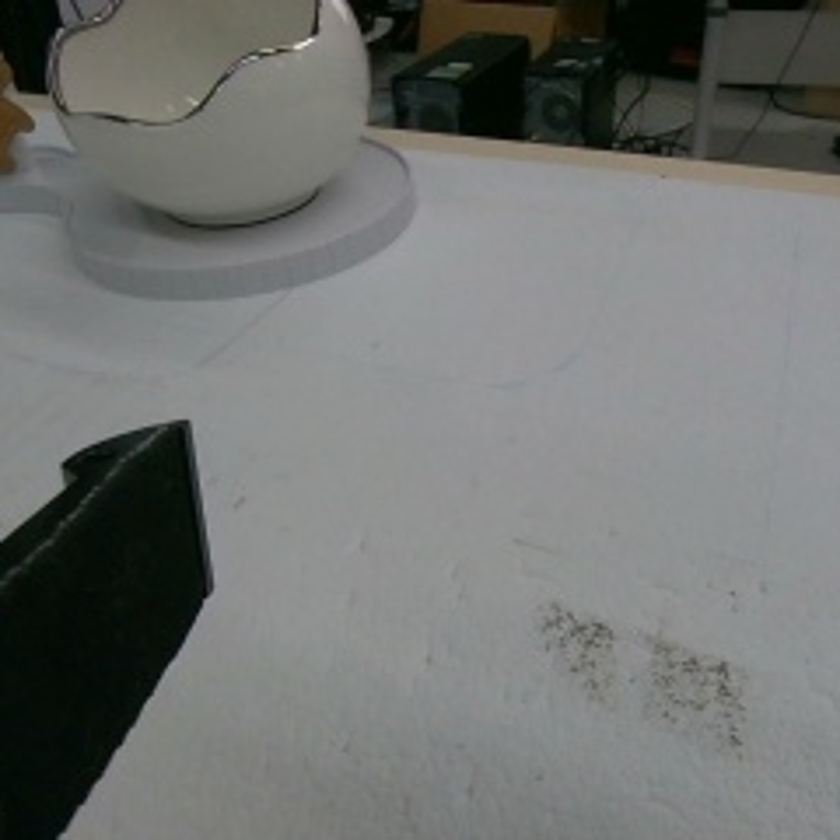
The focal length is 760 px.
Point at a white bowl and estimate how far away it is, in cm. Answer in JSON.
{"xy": [211, 145], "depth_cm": 29.5}
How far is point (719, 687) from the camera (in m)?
0.18
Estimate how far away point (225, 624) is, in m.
0.20
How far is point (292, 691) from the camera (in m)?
0.18
